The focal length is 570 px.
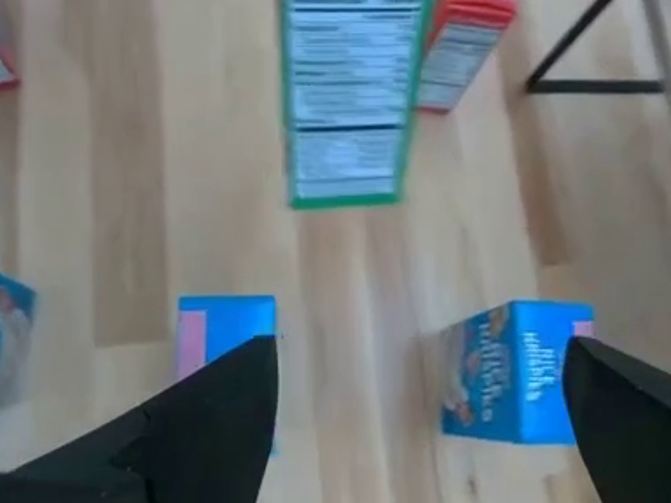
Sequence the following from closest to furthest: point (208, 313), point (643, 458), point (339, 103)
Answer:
point (643, 458), point (339, 103), point (208, 313)

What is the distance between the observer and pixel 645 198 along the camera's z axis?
452 mm

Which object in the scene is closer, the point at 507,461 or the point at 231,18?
the point at 507,461

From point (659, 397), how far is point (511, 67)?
439 millimetres

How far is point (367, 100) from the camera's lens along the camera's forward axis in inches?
6.82

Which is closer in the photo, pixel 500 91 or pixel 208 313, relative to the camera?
pixel 208 313

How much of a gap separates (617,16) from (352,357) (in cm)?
38.9

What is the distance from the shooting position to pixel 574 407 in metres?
0.098

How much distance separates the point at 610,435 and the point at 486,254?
342 millimetres

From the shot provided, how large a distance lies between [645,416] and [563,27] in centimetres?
48.9

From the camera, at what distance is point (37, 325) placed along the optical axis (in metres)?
0.363

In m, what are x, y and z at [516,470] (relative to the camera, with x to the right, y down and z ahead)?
(0.126, 0.152, 0.380)

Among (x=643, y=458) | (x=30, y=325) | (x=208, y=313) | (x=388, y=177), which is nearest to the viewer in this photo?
(x=643, y=458)

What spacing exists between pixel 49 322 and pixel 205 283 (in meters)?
0.097

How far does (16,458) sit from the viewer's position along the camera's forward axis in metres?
0.343

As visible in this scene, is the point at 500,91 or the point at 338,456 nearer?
the point at 338,456

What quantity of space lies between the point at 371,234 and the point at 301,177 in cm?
21.7

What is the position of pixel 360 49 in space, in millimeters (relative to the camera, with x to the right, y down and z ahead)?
(7, -56, 159)

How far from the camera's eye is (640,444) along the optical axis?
3.04 inches

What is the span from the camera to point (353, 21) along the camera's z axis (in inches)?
6.00

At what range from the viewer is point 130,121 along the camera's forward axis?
406 mm

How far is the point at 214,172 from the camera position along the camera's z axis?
0.406 m

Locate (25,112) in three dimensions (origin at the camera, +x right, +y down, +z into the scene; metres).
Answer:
(-0.209, -0.094, 0.397)
